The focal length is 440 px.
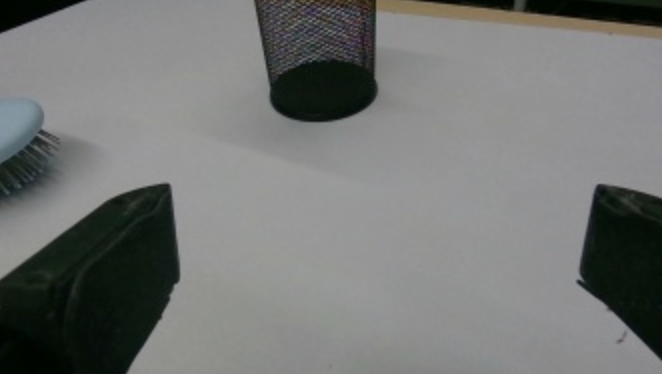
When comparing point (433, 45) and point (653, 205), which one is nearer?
point (653, 205)

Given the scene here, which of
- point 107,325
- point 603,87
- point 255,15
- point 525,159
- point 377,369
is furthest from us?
point 255,15

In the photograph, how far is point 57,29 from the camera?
0.491 meters

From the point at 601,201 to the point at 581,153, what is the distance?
207mm

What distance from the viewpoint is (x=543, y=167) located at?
0.254m

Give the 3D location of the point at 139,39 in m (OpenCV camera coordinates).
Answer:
(-0.201, -0.155, 0.451)

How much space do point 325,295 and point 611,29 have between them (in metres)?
0.418

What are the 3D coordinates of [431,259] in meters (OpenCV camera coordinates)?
(0.049, 0.035, 0.213)

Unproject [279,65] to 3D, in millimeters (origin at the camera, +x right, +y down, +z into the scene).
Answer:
(-35, -82, 291)

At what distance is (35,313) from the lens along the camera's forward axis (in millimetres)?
54

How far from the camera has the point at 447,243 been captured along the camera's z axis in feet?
0.718

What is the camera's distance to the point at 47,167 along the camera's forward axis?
0.295 meters

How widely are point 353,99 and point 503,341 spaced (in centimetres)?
18.7

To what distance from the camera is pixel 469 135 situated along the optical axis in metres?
0.283

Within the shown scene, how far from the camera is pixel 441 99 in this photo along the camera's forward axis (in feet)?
1.045

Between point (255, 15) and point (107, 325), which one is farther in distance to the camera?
point (255, 15)

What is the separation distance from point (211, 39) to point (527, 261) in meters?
0.363

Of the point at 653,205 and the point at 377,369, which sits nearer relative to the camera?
the point at 653,205

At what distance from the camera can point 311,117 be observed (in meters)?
0.307

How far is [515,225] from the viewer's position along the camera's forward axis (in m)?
0.224

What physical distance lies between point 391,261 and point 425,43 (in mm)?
250

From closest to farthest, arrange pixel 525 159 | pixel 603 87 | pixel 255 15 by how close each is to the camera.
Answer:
pixel 525 159 → pixel 603 87 → pixel 255 15

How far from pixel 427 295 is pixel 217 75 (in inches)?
10.69
